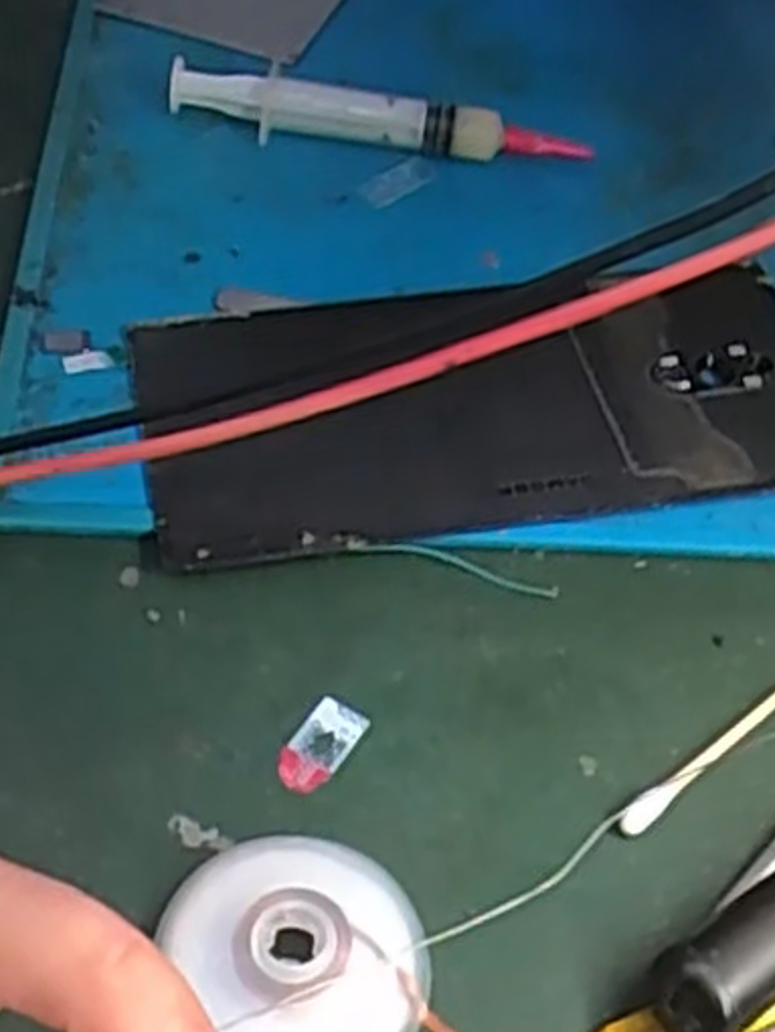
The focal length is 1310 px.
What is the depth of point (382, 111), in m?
0.35
